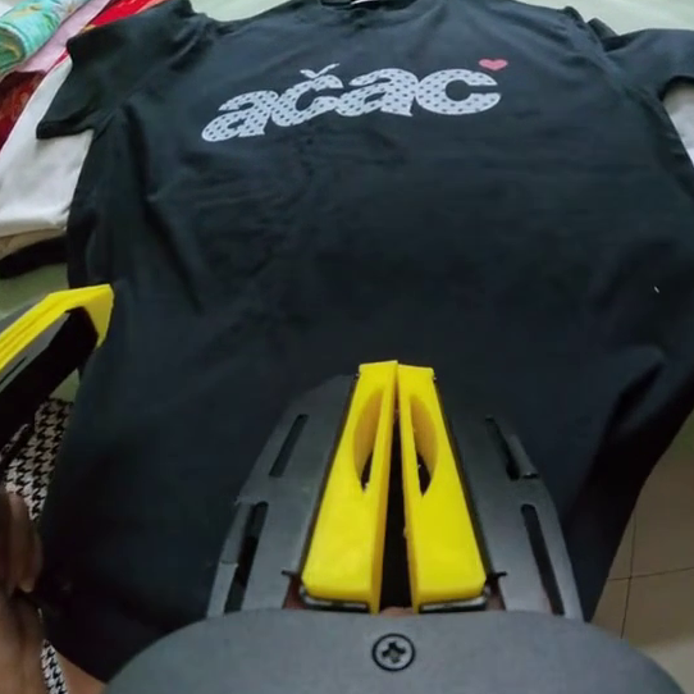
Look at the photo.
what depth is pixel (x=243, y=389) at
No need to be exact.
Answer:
Roughly 24 centimetres.
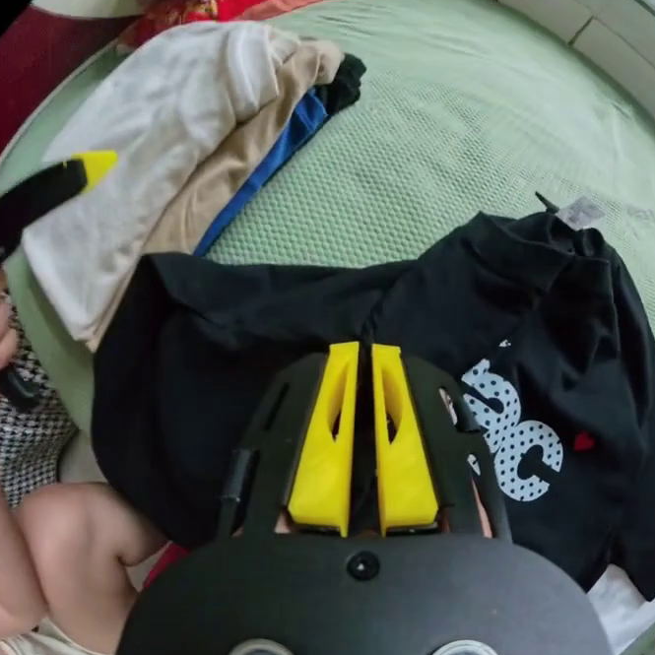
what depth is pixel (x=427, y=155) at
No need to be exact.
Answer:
Roughly 26 centimetres.
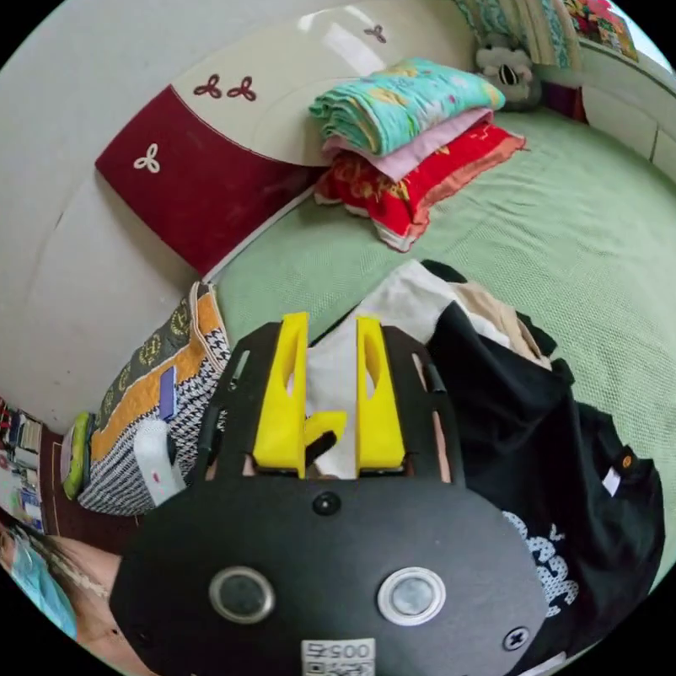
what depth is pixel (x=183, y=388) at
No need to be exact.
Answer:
Roughly 60 centimetres.
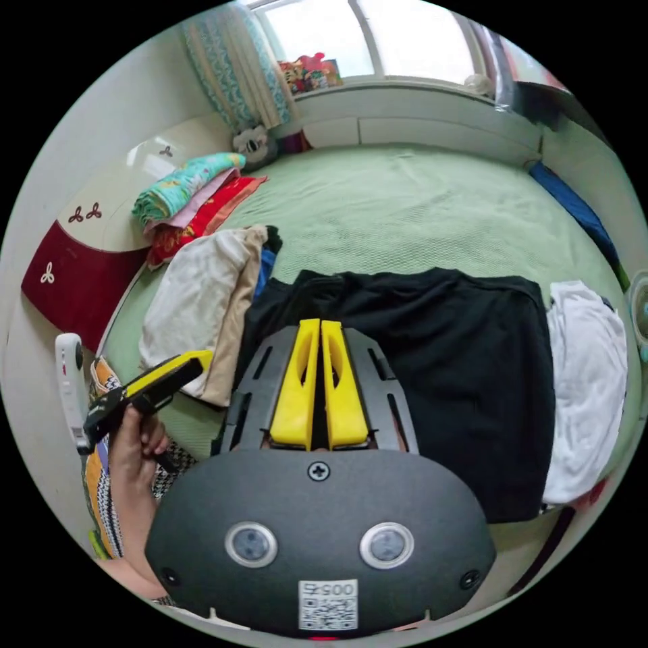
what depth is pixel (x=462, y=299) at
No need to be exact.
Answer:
Roughly 26 centimetres.
